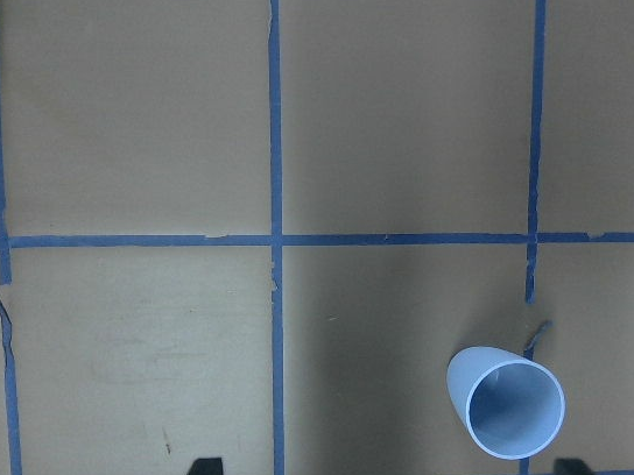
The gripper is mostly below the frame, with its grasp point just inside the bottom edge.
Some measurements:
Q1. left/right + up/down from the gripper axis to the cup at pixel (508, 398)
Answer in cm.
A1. Right 14.1cm; down 9.0cm.

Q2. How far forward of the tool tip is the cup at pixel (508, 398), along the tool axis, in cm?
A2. 33.1cm.

